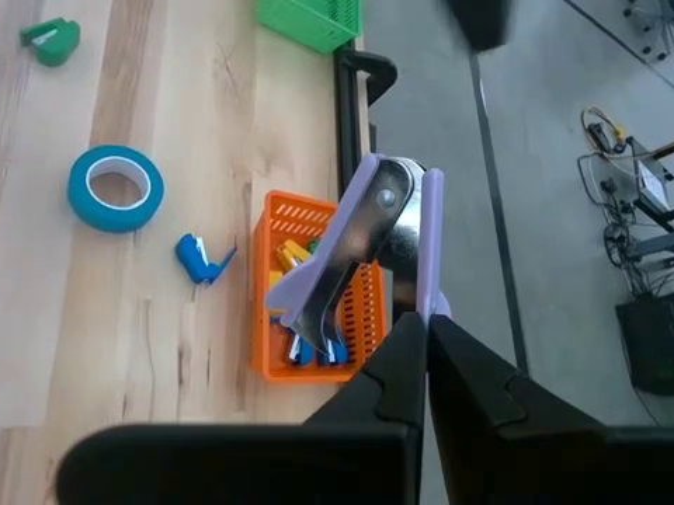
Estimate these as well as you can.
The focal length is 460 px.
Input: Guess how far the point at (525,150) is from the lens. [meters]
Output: ~2.36 metres.
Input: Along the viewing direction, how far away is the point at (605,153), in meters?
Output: ~2.85 metres.
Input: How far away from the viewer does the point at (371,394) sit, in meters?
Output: ~0.07 metres.
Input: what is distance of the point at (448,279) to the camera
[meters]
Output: ~1.76 metres.
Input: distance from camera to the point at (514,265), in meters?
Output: ~2.01 metres.
